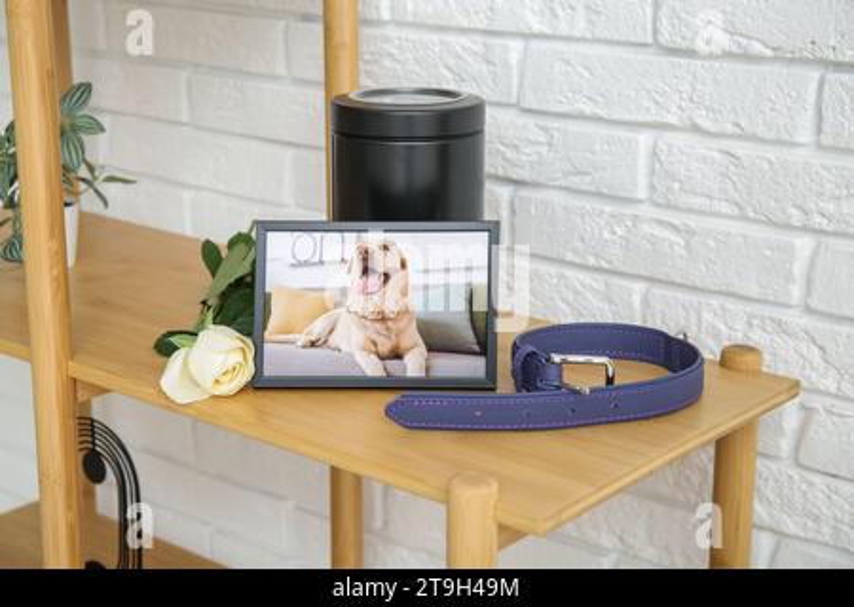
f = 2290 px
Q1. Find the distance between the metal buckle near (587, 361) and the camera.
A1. Around 2.00 m.

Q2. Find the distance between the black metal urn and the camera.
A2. Around 2.10 m.

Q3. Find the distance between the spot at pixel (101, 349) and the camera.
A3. Around 2.18 m.

